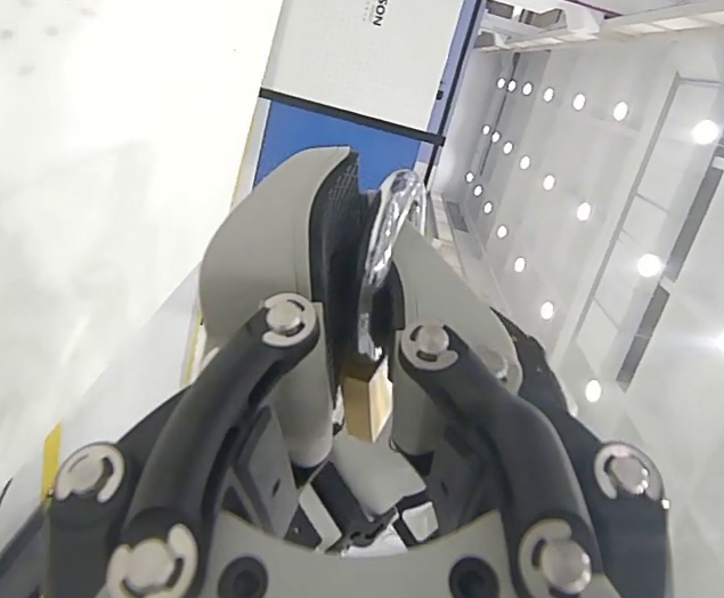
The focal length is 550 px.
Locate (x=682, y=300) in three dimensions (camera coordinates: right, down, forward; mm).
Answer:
(5396, 49, 9112)

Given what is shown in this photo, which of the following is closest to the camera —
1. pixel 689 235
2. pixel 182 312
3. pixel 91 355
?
pixel 91 355

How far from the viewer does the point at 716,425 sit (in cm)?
829.6

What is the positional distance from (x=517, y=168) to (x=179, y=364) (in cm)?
1043.2

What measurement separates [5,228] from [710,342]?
32.966ft

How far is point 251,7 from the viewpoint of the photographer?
52.0cm

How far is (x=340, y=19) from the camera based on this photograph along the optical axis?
9.229ft

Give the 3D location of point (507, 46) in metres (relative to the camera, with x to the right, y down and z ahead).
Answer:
(3.178, -5.434, 11.081)

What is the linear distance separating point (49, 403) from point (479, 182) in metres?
12.95

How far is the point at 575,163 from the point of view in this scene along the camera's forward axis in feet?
36.32

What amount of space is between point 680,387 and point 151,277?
33.064 ft

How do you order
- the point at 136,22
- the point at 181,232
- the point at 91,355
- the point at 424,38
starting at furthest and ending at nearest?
the point at 424,38, the point at 181,232, the point at 91,355, the point at 136,22

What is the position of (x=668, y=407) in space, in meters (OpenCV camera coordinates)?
(5.021, 1.785, 9.105)

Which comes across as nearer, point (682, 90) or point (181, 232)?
point (181, 232)

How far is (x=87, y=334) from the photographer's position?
427 mm

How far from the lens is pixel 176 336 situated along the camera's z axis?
3457 millimetres

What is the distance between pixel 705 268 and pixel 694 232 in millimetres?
677

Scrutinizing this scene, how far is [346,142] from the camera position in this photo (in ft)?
10.30

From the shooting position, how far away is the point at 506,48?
1124.1 cm

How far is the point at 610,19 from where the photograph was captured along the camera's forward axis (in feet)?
31.75

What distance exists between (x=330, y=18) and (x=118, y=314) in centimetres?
279.9

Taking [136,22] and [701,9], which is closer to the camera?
[136,22]

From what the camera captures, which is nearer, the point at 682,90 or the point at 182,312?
the point at 182,312
